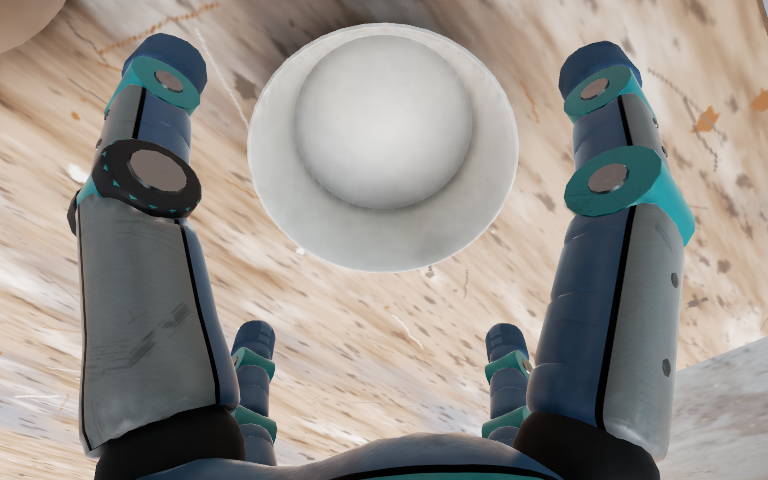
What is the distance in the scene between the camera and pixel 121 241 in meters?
0.05

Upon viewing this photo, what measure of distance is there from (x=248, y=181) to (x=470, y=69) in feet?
0.47

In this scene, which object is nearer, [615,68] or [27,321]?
[615,68]

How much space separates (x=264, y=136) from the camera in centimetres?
17.0

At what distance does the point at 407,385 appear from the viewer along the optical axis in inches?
14.22

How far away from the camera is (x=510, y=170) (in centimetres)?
16.9

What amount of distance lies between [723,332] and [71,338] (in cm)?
55.0

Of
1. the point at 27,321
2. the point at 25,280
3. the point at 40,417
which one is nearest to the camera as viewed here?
the point at 25,280

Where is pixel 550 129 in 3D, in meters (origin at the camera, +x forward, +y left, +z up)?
(0.207, -0.092, 0.061)

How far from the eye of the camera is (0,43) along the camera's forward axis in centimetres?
14.1

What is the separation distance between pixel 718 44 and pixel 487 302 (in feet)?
0.65

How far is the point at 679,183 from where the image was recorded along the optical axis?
0.23 metres

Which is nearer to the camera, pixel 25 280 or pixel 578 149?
pixel 578 149

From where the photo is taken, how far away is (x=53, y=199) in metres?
0.23

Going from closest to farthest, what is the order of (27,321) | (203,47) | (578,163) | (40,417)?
(578,163) → (203,47) → (27,321) → (40,417)

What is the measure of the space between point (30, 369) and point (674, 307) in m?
0.48

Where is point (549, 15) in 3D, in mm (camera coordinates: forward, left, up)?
(174, -77, 105)

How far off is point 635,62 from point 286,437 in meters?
0.46

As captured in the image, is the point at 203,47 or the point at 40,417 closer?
the point at 203,47

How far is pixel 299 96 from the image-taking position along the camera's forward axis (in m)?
0.20

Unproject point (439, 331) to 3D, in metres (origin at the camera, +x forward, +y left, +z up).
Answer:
(0.312, -0.046, -0.076)

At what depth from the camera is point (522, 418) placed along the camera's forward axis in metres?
0.11

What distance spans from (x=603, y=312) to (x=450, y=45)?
12.0cm
